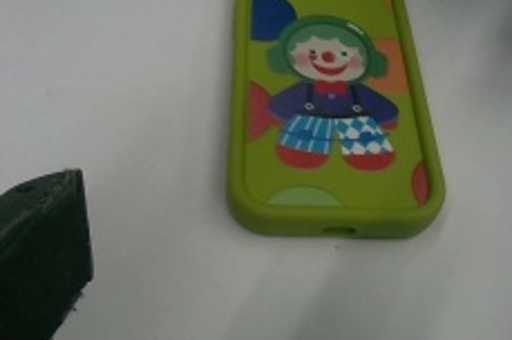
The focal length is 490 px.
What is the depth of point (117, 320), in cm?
14.8
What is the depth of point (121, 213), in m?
0.166
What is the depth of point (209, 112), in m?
0.190
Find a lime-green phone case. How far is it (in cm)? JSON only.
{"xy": [334, 168], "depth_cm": 16.9}
